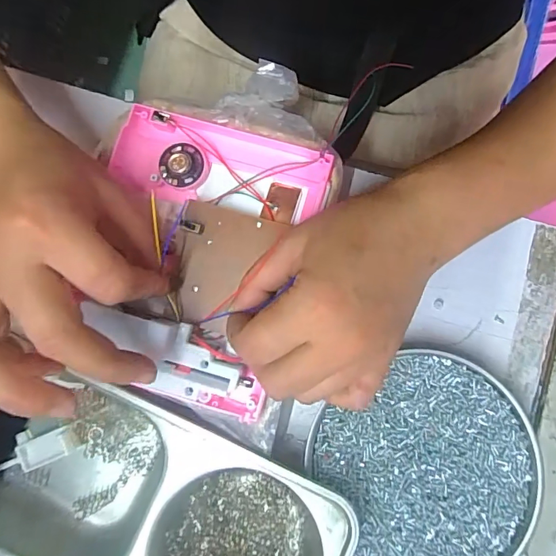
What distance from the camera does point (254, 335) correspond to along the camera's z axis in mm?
210

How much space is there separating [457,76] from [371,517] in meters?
0.349

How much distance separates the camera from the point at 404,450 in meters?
0.278

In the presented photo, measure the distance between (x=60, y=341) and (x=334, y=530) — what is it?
0.589 ft

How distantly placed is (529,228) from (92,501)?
0.340m

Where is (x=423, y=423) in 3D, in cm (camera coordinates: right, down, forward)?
(9.2, 9.0, 27.8)

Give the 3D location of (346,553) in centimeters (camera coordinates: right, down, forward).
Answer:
(3.9, 15.0, 25.5)

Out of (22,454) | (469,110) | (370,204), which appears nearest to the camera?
(370,204)

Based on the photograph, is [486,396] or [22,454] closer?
[486,396]

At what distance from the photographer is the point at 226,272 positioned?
272mm

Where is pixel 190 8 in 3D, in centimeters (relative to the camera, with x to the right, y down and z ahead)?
(-7.5, -23.1, 36.5)

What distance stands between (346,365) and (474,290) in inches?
5.01

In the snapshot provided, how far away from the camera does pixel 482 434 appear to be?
265 millimetres

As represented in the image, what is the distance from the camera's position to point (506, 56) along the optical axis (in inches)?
14.95

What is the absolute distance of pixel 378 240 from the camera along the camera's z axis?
0.209 meters

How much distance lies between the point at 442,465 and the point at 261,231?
0.594ft

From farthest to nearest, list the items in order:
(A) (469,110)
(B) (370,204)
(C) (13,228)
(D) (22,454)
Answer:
1. (A) (469,110)
2. (D) (22,454)
3. (B) (370,204)
4. (C) (13,228)

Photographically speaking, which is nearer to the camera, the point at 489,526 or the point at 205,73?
the point at 489,526

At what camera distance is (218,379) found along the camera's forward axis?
252mm

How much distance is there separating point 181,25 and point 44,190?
25.2 cm

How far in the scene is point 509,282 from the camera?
0.285 m

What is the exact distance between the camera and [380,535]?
0.272m

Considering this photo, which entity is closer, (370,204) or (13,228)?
(13,228)
